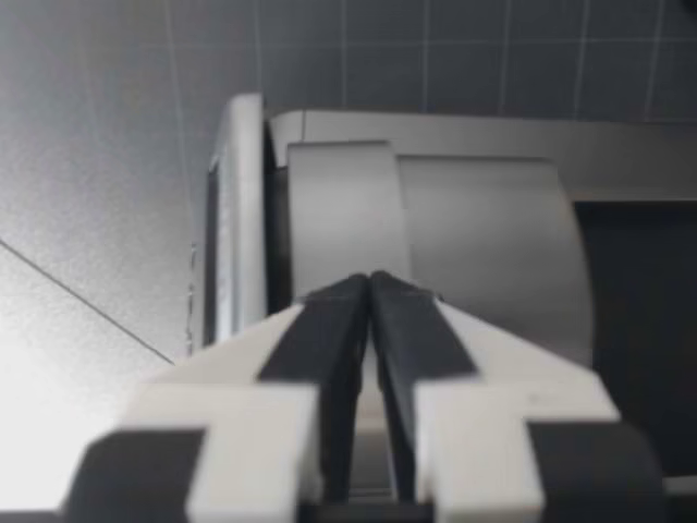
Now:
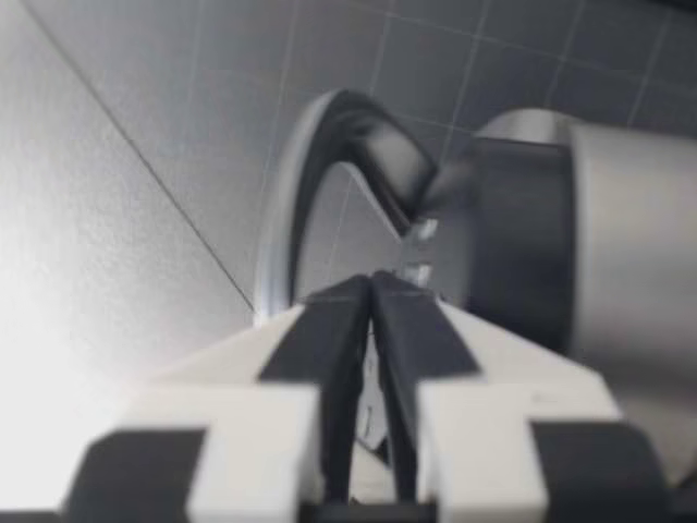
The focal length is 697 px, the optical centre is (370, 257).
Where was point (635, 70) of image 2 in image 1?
[416, 40]
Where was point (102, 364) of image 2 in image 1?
[27, 430]
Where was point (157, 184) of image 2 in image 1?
[18, 258]
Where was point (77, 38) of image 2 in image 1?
out of view
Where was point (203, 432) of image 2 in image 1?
on the gripper
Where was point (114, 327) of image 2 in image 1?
[26, 394]
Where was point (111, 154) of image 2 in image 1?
out of view
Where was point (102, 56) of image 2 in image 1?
out of view
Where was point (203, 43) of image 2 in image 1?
[13, 121]
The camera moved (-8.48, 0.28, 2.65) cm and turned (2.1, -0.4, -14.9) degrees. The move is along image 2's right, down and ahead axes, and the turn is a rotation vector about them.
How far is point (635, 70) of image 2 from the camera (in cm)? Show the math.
Match in image 1: (416, 40)
Lens distortion: small
With the camera's turn undone = (416, 40) rotated by (-2.1, 0.4, 14.9) degrees = (471, 87)
Disparity in x = 471 − 635 = -164 px
Pixels from centre = 471 − 370 = 101 px
Depth = (focal length × move right − pixels from centre × move ahead) / disparity = (697 × (-8.48) − 101 × 2.65) / (-164) = (-5910.56 − 267.65) / (-164) = -6178.21 / (-164) = 37.7 cm
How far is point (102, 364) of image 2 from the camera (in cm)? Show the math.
Match in image 1: (27, 430)
Lens distortion: small
With the camera's turn undone = (27, 430) rotated by (-2.1, 0.4, 14.9) degrees = (-6, 362)
Disparity in x = -6 − 102 = -108 px
Pixels from centre = -6 − 370 = -376 px
Depth = (focal length × move right − pixels from centre × move ahead) / disparity = (697 × (-8.48) − (-376) × 2.65) / (-108) = (-5910.56 − (-996.4)) / (-108) = -4914.16 / (-108) = 45.5 cm
